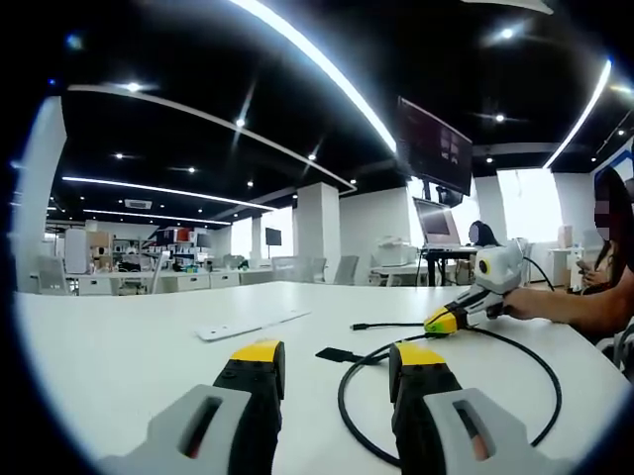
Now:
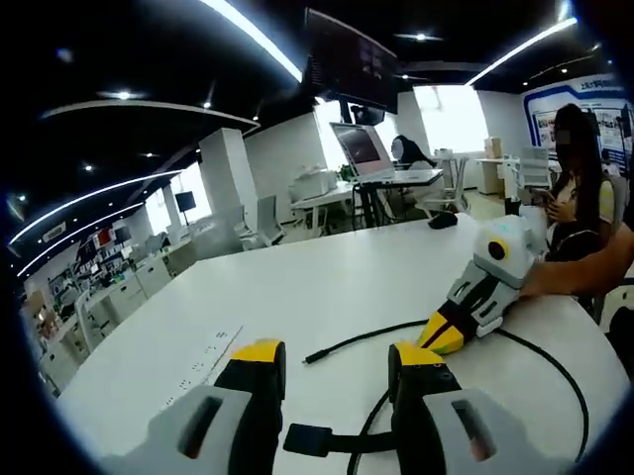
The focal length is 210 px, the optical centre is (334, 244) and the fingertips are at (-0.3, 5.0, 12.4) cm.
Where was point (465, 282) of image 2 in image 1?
[467, 293]
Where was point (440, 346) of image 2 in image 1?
[436, 324]
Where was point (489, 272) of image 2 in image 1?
[484, 286]
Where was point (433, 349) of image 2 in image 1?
[430, 329]
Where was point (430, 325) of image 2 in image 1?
[434, 314]
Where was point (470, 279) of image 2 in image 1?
[470, 291]
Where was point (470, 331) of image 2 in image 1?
[462, 319]
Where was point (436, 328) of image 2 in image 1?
[437, 314]
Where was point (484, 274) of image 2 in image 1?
[482, 289]
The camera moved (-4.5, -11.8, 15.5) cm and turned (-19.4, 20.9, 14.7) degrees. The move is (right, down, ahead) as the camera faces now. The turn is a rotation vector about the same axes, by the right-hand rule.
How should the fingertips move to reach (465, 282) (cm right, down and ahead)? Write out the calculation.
In image 1: (467, 293)
Lens distortion: too large to triangulate
Depth ≈ 20.9 cm
Right of the camera ≈ 15.4 cm
Down from the camera ≈ 4.5 cm
Offset = (right, down, depth) - fingertips = (15.4, 4.5, 20.9) - (-0.3, 5.0, 12.4) = (15.7, -0.5, 8.5) cm
Between the fingers? no
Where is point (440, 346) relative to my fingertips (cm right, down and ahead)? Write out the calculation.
In image 1: (436, 324)
Lens distortion: too large to triangulate
Depth ≈ 17.2 cm
Right of the camera ≈ 10.6 cm
Down from the camera ≈ 10.3 cm
Offset = (right, down, depth) - fingertips = (10.6, 10.3, 17.2) - (-0.3, 5.0, 12.4) = (10.9, 5.3, 4.8) cm
Between the fingers? no
